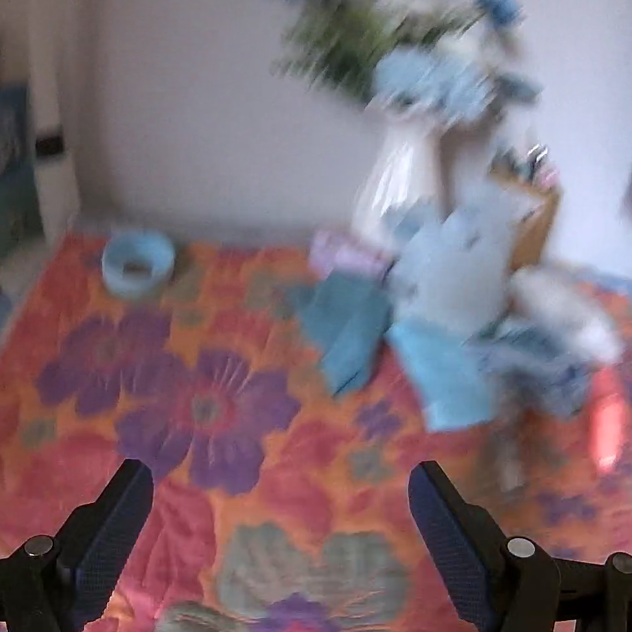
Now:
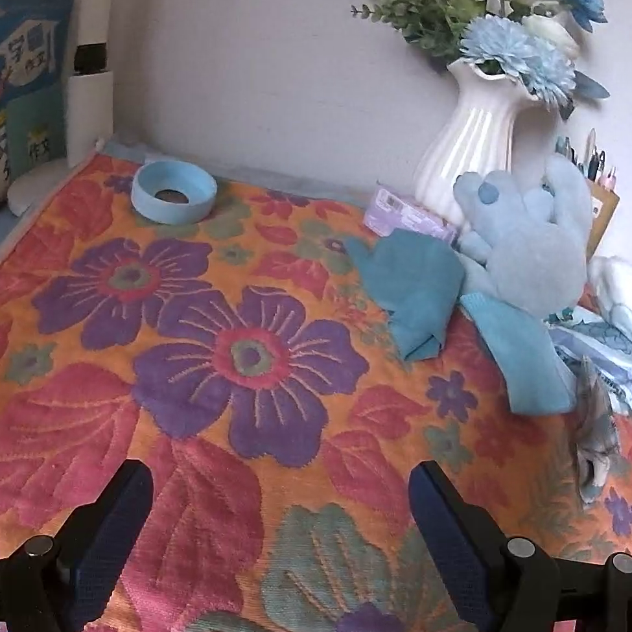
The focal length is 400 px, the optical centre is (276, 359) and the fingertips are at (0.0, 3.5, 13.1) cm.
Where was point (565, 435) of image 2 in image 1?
[486, 443]
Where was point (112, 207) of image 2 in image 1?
[88, 286]
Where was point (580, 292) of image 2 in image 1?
[502, 307]
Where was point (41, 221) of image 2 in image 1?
[31, 306]
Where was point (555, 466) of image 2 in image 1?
[475, 473]
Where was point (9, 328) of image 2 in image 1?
[18, 406]
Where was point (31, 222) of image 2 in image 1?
[23, 308]
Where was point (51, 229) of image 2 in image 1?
[40, 313]
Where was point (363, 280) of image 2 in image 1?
[303, 324]
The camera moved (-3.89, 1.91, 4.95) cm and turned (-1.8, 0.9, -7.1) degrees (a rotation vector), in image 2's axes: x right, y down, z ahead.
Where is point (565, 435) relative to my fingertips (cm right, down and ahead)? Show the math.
Match in image 1: (486, 443)
Lens distortion: too large to triangulate
Depth by eye ≈ 19.2 cm
Right of the camera ≈ 17.4 cm
Down from the camera ≈ 4.6 cm
Offset = (right, down, depth) − fingertips = (17.4, 4.6, 19.2) − (0.0, 3.5, 13.1) = (17.4, 1.1, 6.1) cm
If I closed now, would that point be between the fingertips? no
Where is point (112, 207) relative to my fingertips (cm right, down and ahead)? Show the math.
Match in image 1: (88, 286)
Lens distortion: too large to triangulate
Depth by eye ≈ 27.5 cm
Right of the camera ≈ -12.8 cm
Down from the camera ≈ -11.8 cm
Offset = (right, down, depth) − fingertips = (-12.8, -11.8, 27.5) − (0.0, 3.5, 13.1) = (-12.8, -15.3, 14.4) cm
If I closed now, would that point be between the fingertips? no
